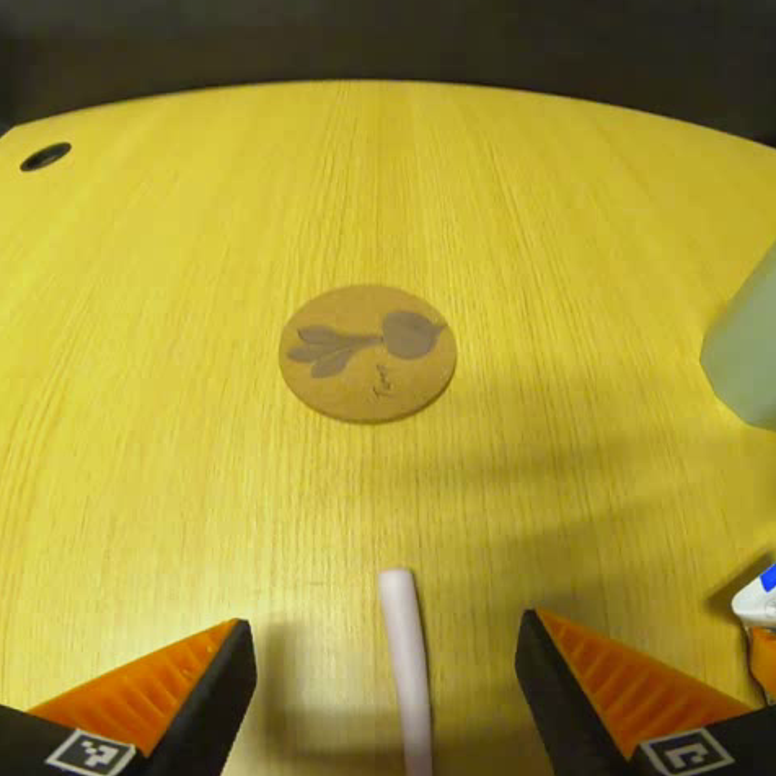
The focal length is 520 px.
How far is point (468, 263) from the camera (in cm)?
29.3
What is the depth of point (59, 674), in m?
0.160
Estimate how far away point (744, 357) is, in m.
0.215
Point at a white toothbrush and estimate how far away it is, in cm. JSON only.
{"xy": [398, 589], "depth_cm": 18.0}
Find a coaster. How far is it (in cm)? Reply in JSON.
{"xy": [369, 357], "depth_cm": 24.5}
